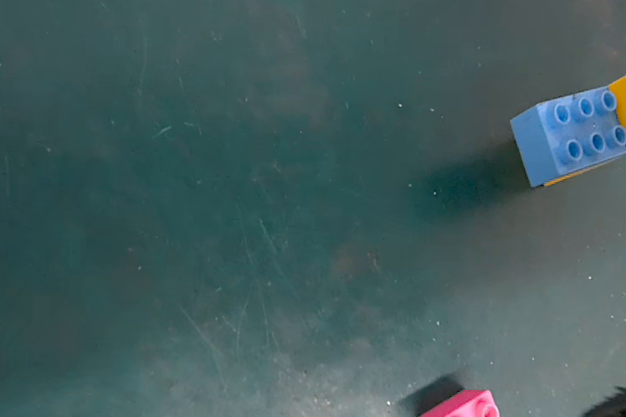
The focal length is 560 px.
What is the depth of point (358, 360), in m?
0.249
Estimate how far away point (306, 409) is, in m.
0.235
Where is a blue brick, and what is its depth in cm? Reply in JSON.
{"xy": [567, 131], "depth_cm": 25.0}
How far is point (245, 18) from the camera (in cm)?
24.8
